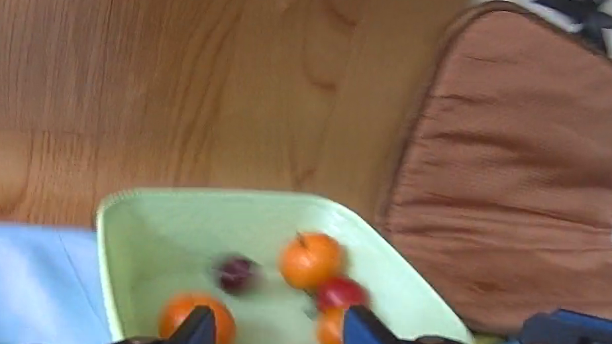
Input: check: width of the orange fruit located at (313, 256) < 0.9 inches? Format: JSON
Output: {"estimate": false}
Input: How far is the pale green tray located at (162, 242) from me, looking through this camera? (Unit: inches) No need to be exact. Format: JSON
Output: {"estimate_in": 12}
Input: From this vantage point, how far off is the orange fruit located at (313, 256)? (Unit: inches) No need to be exact. Format: JSON
Output: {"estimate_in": 12}
